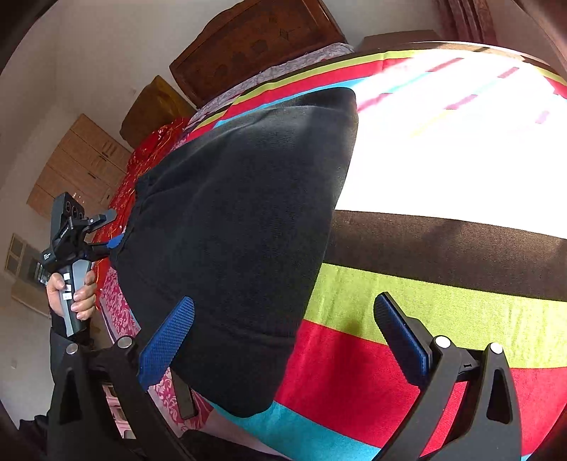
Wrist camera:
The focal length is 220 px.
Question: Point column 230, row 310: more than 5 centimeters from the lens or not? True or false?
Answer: true

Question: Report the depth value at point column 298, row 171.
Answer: 14.7 centimeters

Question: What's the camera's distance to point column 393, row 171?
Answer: 15.4 centimeters

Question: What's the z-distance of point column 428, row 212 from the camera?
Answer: 12.5 centimeters

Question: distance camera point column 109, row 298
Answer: 95.4 centimeters

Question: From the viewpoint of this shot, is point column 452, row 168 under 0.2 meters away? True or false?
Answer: true

